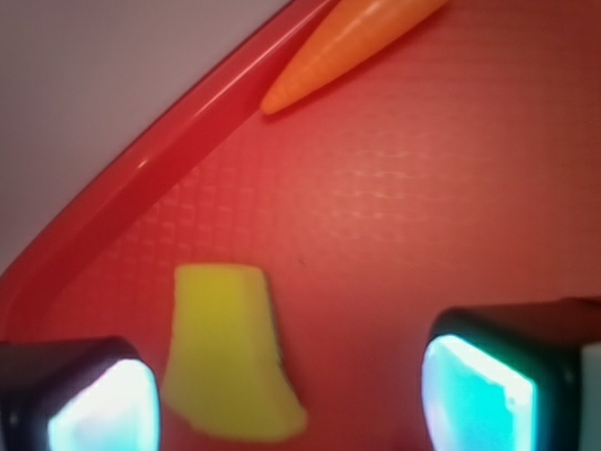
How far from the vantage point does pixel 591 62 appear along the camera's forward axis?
135mm

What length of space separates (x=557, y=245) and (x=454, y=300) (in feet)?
0.145

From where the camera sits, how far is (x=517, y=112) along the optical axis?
13.7cm

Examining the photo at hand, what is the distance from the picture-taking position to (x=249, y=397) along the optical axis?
12.0cm

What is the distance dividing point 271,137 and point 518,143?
96 mm

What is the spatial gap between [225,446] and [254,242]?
0.265 ft

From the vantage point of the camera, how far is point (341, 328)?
5.46 inches

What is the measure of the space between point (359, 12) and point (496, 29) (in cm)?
5.7

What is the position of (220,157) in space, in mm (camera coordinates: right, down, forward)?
(-33, -28, 148)

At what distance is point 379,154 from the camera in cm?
14.1

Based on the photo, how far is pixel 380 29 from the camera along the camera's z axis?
0.430 ft

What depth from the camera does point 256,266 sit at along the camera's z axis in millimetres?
143

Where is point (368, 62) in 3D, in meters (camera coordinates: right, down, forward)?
(0.027, -0.065, 0.144)

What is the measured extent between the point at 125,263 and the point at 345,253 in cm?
9.0

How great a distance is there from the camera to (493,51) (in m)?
0.139

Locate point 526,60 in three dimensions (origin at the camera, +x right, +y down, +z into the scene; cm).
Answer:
(8.9, -6.5, 13.8)

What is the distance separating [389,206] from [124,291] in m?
0.113

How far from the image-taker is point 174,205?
0.487 feet
